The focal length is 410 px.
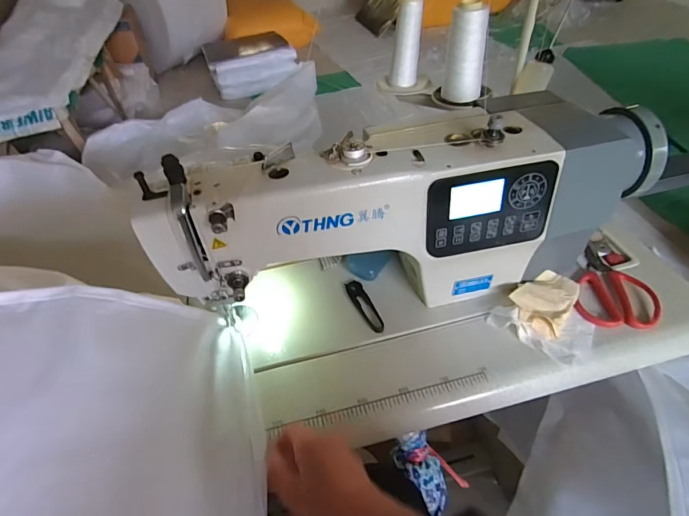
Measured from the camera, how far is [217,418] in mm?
474

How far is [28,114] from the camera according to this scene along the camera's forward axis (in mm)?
1733

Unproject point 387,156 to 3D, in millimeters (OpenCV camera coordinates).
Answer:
(47, -112, 446)

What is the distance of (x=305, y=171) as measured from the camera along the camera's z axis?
1.426 feet

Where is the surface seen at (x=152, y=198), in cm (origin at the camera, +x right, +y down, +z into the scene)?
(-19.8, -6.2, 42.0)

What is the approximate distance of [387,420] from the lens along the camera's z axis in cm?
47.8

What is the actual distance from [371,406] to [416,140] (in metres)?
0.31

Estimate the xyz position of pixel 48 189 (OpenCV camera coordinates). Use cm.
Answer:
(-92.7, -21.4, 127.7)

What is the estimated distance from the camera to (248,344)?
561 mm

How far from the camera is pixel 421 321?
0.57 m

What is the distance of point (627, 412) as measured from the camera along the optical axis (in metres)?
0.67

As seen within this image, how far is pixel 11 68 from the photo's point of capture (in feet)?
6.22

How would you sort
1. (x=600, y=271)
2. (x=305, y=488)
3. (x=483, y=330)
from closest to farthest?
(x=305, y=488)
(x=483, y=330)
(x=600, y=271)

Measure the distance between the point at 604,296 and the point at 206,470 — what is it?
1.825ft

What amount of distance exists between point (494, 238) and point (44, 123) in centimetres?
204.2

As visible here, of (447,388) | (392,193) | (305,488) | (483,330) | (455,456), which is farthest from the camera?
(455,456)

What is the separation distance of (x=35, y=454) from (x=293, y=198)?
357 millimetres

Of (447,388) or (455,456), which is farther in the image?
(455,456)

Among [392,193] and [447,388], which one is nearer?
[392,193]

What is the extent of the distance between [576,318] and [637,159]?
0.21 m

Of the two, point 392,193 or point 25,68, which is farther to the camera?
point 25,68

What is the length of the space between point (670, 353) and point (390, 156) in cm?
44.9

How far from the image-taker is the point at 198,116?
85.44 inches
